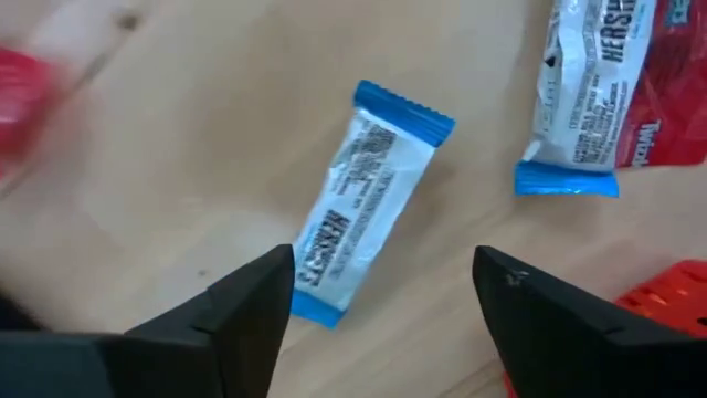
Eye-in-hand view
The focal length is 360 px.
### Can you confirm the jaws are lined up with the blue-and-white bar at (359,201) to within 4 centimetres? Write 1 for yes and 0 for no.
1

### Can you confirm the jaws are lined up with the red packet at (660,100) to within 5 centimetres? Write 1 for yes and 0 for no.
0

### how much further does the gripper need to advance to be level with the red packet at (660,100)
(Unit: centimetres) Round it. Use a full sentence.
For the fingertips to be even with the red packet at (660,100), the arm must advance 3 centimetres.

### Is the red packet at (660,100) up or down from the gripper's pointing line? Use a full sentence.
For pointing at the red packet at (660,100), the required vertical shift in gripper coordinates is up.

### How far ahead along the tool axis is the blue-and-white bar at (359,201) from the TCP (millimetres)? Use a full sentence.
The forward distance from the fingertips along the gripper's axis to the blue-and-white bar at (359,201) is 14 millimetres.

